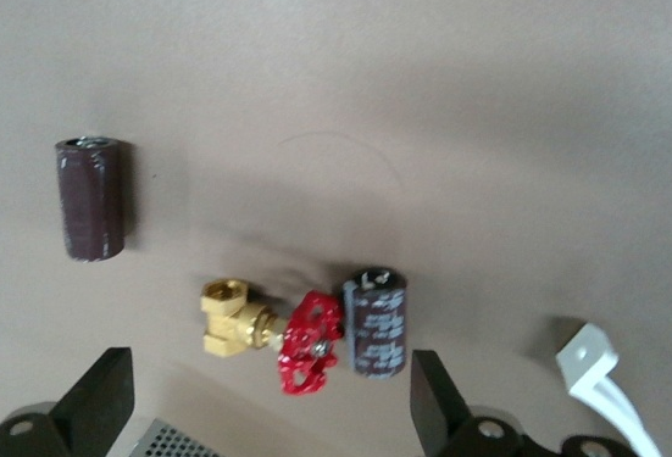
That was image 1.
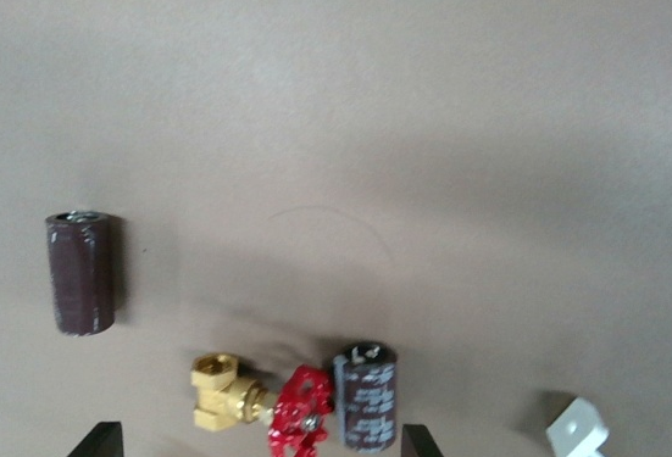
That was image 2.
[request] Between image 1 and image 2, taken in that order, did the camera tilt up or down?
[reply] up
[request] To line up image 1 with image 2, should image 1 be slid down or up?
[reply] down
